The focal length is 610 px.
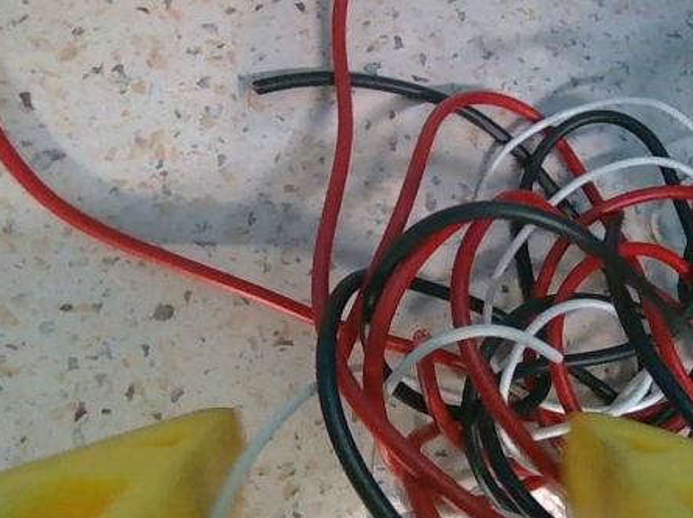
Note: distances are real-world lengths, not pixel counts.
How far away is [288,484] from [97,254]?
0.059m

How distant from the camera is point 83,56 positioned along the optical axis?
122mm

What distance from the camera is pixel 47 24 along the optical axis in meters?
0.120

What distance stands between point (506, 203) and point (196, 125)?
0.065m

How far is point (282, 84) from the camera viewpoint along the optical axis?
13.1cm

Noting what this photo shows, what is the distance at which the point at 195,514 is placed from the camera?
84 millimetres

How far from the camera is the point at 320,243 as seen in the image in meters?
0.126

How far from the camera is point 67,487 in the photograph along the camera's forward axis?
0.076 meters

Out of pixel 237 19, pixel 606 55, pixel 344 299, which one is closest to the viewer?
pixel 344 299

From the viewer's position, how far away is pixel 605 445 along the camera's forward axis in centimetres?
8.1

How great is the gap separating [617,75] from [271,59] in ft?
0.313

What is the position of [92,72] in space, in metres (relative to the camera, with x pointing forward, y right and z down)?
(0.122, -0.050, -0.037)

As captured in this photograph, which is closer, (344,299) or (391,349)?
(344,299)

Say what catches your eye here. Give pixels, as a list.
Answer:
- cables [581,335]

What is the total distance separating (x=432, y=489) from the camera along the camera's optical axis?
0.100 meters

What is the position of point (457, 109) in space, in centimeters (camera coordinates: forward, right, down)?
(14.1, 2.6, -3.6)

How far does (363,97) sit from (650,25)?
0.304 feet

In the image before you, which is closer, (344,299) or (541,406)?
(344,299)
